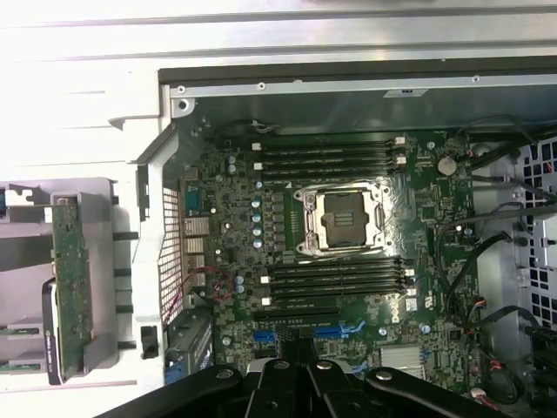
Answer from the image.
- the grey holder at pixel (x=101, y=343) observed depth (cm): 35.5
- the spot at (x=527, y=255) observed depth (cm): 36.8
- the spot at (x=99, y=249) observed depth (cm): 36.9
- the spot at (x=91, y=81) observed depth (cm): 37.9
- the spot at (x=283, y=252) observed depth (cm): 36.0
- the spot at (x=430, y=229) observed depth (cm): 36.5
